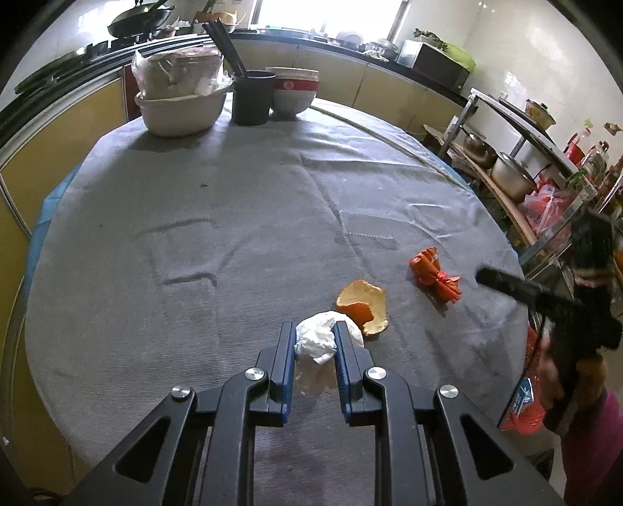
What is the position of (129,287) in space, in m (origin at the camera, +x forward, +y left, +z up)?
(0.174, 0.168, -0.019)

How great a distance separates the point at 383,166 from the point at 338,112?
0.879 ft

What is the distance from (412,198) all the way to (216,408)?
1.298ft

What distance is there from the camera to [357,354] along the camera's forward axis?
9.4 centimetres

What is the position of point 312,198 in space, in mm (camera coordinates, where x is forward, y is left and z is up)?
(298, -2, 88)

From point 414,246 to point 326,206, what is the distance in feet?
0.42

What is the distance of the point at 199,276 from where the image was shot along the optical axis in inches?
7.93

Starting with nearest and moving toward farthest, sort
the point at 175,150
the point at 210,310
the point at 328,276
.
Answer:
the point at 210,310 < the point at 328,276 < the point at 175,150

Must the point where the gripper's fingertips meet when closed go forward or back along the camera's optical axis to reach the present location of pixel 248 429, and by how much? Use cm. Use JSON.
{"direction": "back", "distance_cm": 7.3}

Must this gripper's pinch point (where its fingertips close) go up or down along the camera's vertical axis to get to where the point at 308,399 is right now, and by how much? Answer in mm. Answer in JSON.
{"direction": "down", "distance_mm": 69}

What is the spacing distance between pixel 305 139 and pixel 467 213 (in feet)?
1.15

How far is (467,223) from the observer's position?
15.00 inches

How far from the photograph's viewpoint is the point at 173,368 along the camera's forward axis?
0.15m

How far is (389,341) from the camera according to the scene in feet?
0.69

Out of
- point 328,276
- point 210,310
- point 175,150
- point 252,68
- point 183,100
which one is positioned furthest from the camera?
point 252,68

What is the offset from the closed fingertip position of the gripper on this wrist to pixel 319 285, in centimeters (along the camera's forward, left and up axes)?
(9.7, -0.8, 1.7)

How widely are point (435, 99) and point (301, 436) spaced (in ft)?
5.96

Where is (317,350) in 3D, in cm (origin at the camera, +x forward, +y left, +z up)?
(10.7, -0.3, -3.9)

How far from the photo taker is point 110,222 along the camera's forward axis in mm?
202

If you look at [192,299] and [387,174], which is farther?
[387,174]

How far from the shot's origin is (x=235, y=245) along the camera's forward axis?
0.751ft

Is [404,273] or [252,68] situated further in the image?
[252,68]

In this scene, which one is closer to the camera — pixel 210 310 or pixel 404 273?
pixel 210 310

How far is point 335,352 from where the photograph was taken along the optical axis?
104mm

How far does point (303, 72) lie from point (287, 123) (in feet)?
0.38

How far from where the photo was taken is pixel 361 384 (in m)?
0.08

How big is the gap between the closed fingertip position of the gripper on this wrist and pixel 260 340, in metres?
0.07
